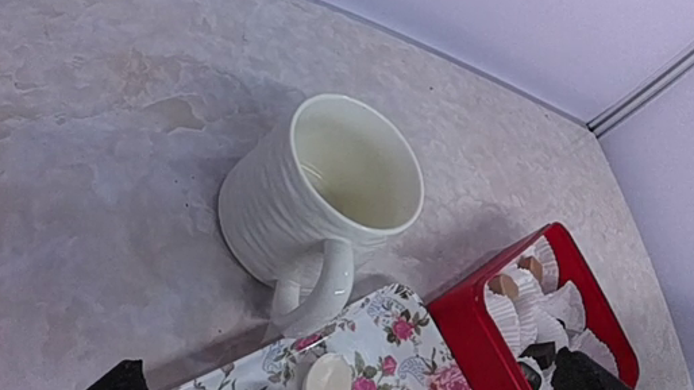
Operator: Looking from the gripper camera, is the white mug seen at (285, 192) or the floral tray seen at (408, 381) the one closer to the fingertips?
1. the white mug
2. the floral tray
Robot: 1. the white mug
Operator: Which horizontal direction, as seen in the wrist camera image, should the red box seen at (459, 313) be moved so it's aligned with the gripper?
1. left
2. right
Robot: 1. left
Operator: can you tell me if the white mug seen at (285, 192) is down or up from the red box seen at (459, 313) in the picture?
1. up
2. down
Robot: 1. up
